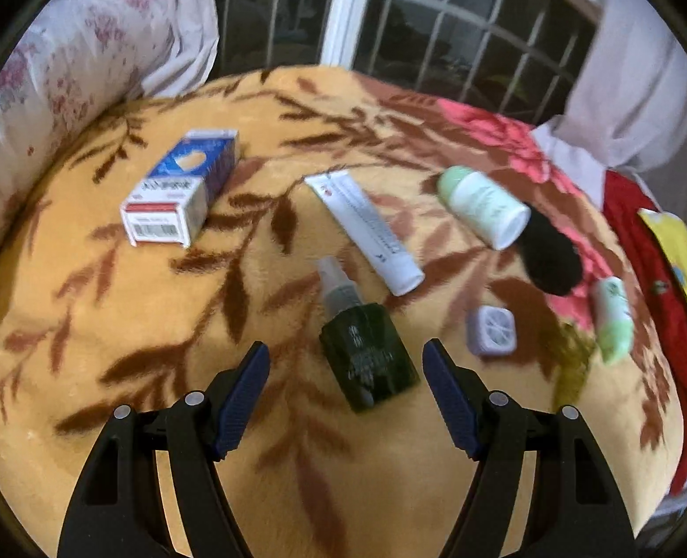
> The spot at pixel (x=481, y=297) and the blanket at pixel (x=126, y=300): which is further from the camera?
Farther: the spot at pixel (x=481, y=297)
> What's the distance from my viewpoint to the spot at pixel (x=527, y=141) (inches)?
14.9 in or so.
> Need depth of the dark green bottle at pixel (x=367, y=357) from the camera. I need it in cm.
Maybe 12.1 cm.
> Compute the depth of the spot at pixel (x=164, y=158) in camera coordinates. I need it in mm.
I'd estimate 156 mm.
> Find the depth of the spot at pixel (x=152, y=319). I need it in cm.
Roughly 12.5 cm from the viewpoint.
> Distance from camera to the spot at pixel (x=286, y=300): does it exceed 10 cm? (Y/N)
Y.
